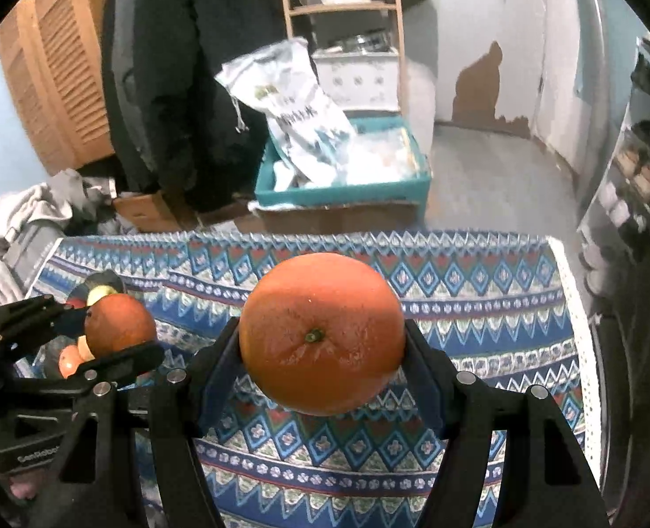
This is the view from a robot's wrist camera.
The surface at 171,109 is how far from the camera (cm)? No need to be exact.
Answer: 46
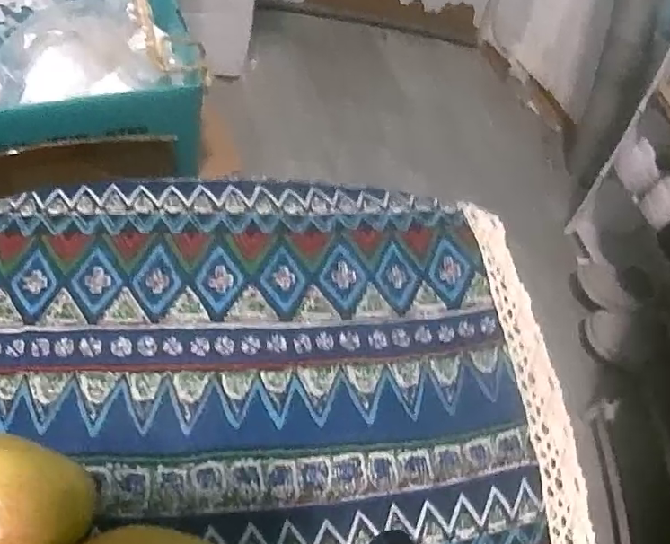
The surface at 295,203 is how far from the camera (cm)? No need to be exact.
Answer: 35
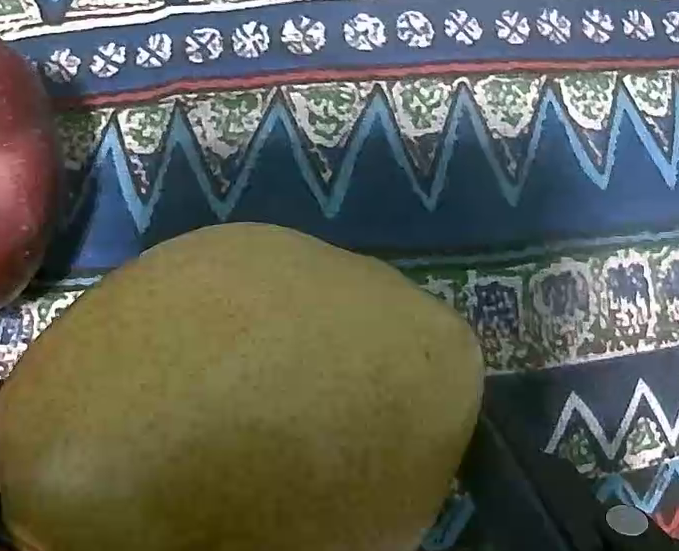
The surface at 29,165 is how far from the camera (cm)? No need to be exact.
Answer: 12
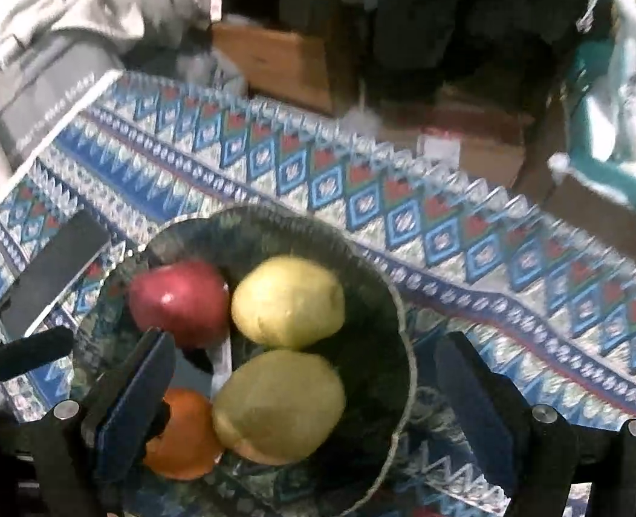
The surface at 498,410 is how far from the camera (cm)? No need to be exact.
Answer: 7
